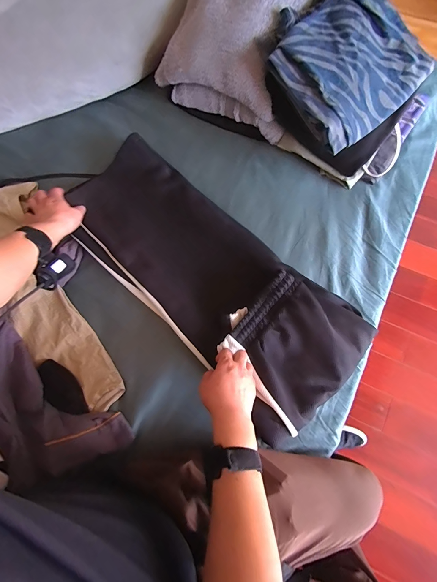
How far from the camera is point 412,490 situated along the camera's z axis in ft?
2.683

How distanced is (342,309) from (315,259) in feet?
0.405

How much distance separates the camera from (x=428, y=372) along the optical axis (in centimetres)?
95.9

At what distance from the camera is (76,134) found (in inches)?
27.32

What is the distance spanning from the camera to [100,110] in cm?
71.3

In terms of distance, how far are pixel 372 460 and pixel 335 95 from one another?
1.008m

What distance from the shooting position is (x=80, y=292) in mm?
590

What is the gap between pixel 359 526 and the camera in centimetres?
42.8

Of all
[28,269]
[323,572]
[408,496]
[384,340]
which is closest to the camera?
[28,269]

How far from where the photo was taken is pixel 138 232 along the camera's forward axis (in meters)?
0.588

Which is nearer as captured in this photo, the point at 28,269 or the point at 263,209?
the point at 28,269

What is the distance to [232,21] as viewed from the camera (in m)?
0.528

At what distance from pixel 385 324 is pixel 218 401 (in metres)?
0.897

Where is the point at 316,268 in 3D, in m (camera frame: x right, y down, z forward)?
(0.205, -0.046, 0.579)

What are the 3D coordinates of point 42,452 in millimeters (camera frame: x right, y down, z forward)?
(-289, 265, 455)

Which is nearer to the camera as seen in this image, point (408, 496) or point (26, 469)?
point (26, 469)

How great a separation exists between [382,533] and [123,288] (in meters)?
1.043

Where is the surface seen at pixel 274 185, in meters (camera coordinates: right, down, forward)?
(0.125, -0.238, 0.622)

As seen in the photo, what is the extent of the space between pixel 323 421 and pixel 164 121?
29.03 inches

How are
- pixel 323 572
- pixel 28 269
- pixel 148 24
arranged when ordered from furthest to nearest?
pixel 148 24 > pixel 323 572 > pixel 28 269

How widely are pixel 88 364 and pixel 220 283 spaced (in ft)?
0.981

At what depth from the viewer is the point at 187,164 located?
632 millimetres
